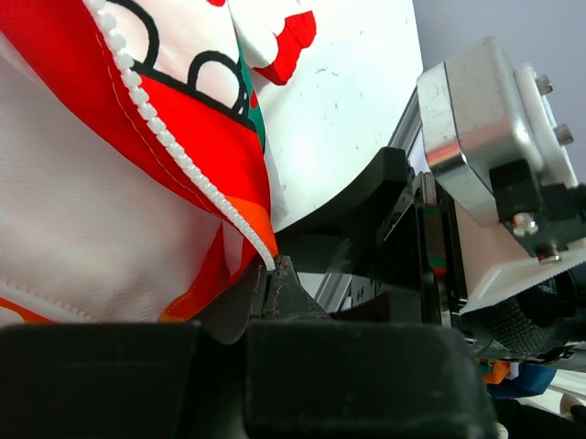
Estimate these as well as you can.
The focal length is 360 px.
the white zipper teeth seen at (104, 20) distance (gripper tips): 100 mm.
